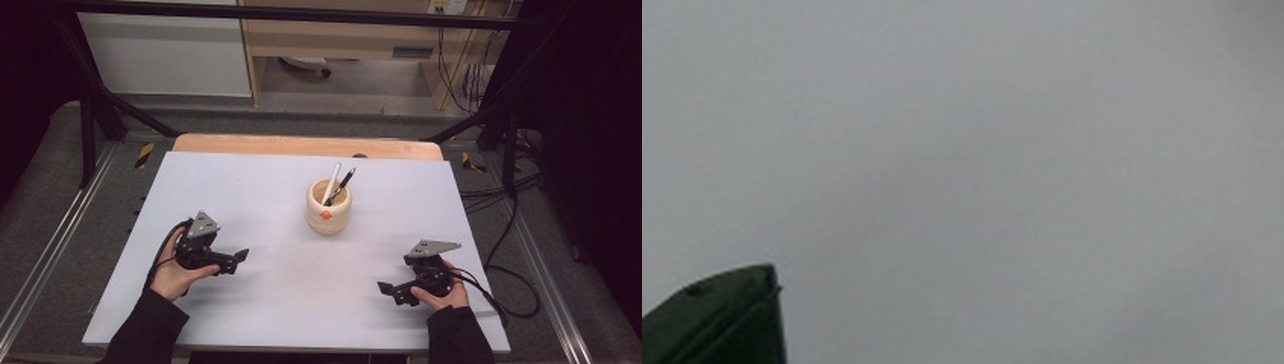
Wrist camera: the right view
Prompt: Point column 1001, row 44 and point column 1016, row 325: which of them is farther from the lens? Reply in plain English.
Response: Looks like point column 1001, row 44.

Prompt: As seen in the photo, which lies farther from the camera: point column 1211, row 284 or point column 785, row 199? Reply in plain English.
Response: Point column 785, row 199 lies farther out.

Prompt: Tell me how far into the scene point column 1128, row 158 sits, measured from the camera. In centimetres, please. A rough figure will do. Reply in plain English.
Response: Roughly 19 cm.

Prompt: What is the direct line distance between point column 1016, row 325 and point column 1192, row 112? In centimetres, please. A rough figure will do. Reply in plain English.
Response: About 9 cm apart.

